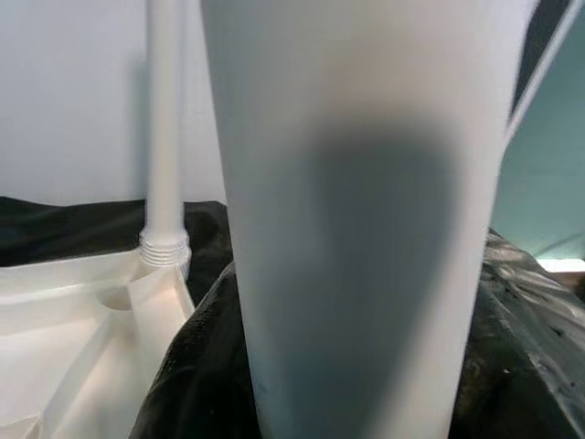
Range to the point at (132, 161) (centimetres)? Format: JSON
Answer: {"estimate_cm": 47.8}
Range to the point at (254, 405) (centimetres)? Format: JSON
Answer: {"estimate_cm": 6.3}
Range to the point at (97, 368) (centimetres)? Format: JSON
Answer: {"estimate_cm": 31.8}
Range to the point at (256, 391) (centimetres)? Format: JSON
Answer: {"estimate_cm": 6.3}
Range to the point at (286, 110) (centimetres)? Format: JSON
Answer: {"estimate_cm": 5.3}
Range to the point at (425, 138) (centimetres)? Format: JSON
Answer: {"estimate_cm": 5.0}
